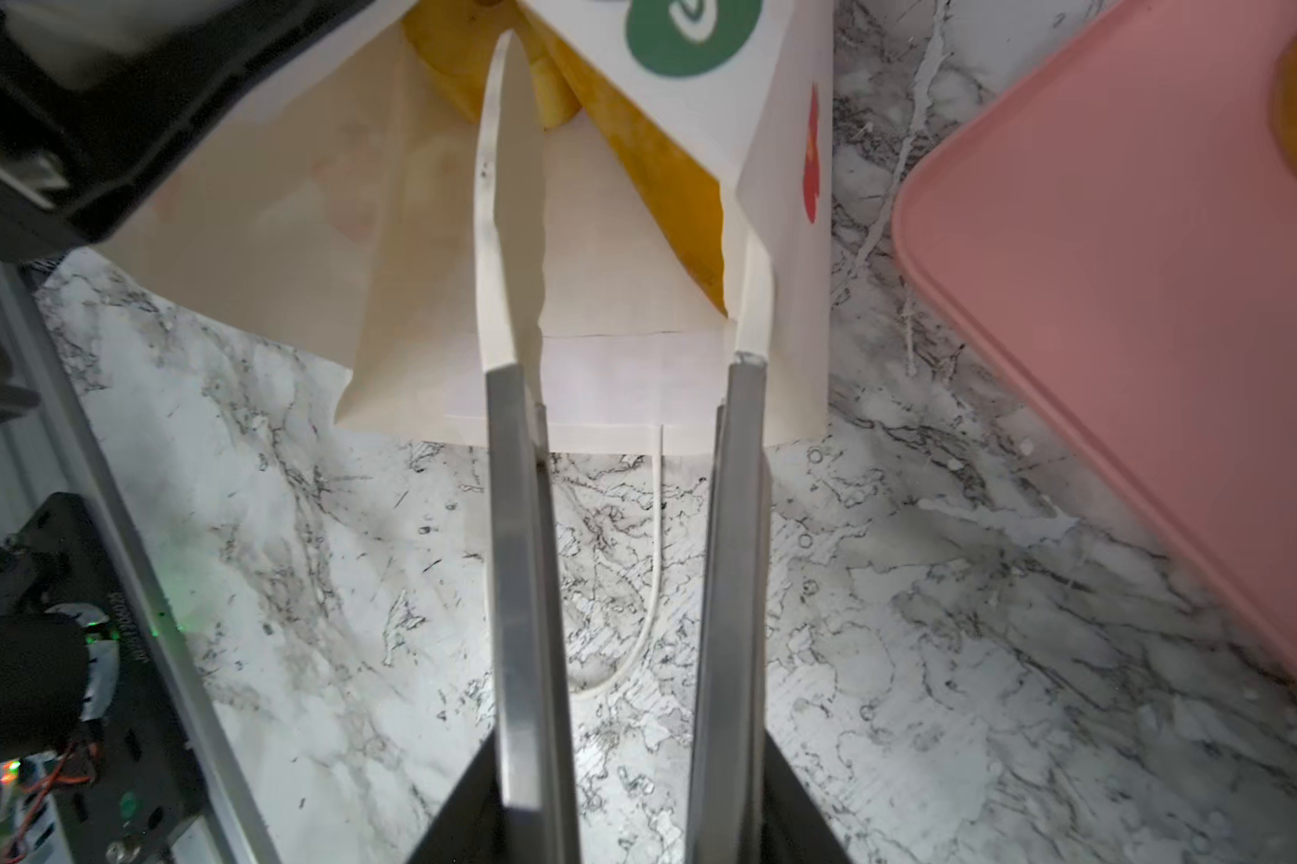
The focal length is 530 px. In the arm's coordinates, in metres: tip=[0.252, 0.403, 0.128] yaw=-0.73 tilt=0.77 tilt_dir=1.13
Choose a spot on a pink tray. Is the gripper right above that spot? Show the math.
Pink tray: pixel (1113, 235)
Spot straight below the gripper: (629, 750)
Error right in the image ≈ 0.152 m
Error up in the image ≈ 0.141 m
Image right, in the arm's axes = (cos(yaw), sin(yaw)) = (cos(-0.73), sin(-0.73)) = (0.745, -0.667)
Image up, in the arm's axes = (-sin(yaw), cos(yaw)) = (0.667, 0.745)
Move = error right × image right + error up × image up = 0.152 × (0.745, -0.667) + 0.141 × (0.667, 0.745) = (0.207, 0.004) m
Goal = tip + move = (0.252, 0.403) + (0.207, 0.004) = (0.459, 0.407) m
Length of the move = √(0.207² + 0.004²) = 0.207 m
Lined up (within 0.02 m)? 0.207 ≥ 0.02, so no
